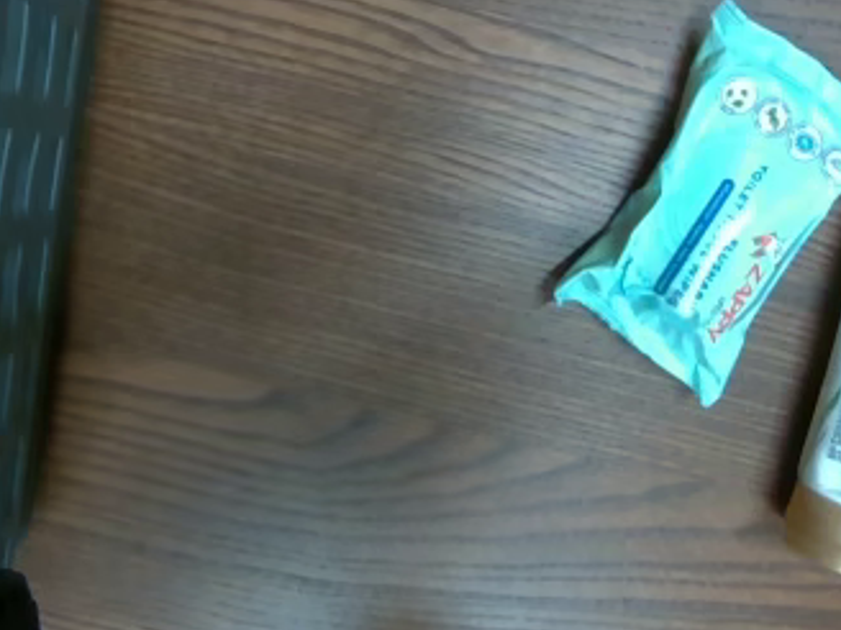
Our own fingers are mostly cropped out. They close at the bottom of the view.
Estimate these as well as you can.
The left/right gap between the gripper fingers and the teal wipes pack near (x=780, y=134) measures 4.6 in to the right.
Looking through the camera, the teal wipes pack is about 11.9 in away.
